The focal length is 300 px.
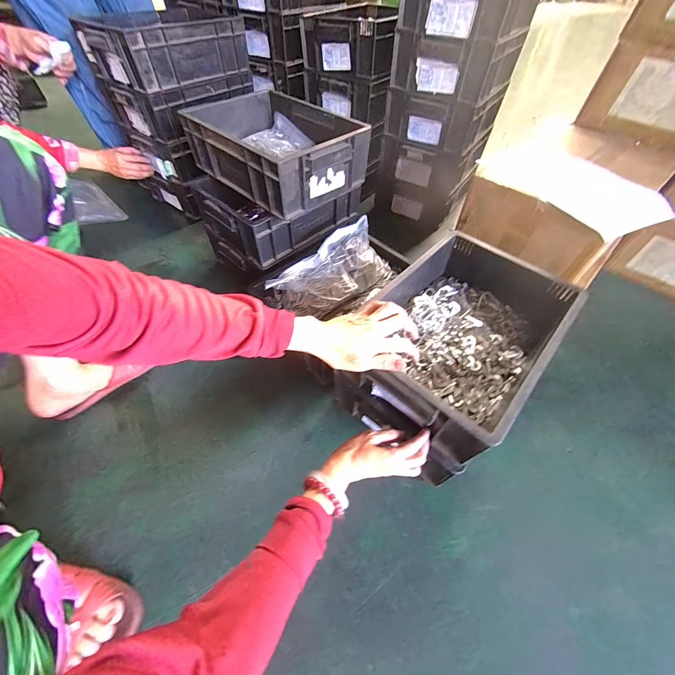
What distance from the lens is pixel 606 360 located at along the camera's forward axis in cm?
68.9

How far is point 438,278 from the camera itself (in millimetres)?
631

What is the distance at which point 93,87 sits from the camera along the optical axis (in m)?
0.904

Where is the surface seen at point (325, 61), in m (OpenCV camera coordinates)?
(-0.036, -0.831, 0.906)

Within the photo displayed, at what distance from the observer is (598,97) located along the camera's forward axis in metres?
0.741

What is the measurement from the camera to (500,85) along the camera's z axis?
0.858m

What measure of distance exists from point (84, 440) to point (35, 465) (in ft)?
0.268

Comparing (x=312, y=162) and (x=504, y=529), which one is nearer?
(x=504, y=529)

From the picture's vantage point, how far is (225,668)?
235 mm

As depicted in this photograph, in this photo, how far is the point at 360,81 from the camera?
34.04 inches

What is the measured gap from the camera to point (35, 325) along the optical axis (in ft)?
0.720

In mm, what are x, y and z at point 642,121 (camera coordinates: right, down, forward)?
(721, -510, 711)

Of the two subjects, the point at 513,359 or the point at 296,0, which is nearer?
the point at 513,359

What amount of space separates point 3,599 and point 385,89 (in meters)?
1.159

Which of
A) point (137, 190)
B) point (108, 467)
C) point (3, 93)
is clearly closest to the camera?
point (108, 467)

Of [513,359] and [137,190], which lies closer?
[513,359]

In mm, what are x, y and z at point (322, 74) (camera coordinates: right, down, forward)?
(-47, -810, 925)

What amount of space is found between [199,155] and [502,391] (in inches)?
31.43

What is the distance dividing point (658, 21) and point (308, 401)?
3.537ft

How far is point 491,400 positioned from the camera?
47.6 centimetres

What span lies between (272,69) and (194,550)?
1.344m

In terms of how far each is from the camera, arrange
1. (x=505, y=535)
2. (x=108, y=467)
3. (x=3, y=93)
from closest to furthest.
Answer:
(x=505, y=535) → (x=108, y=467) → (x=3, y=93)

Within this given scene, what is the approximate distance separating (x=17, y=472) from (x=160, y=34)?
97.4cm
